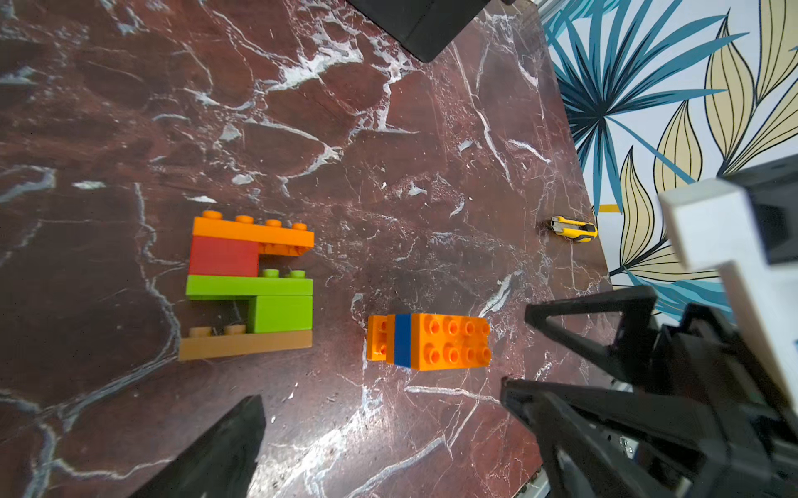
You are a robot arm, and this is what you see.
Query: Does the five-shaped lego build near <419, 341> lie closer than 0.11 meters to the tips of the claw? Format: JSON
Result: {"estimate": true}
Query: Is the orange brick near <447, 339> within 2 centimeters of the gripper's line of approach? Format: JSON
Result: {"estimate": false}
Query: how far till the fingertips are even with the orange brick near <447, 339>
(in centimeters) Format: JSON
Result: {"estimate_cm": 7}
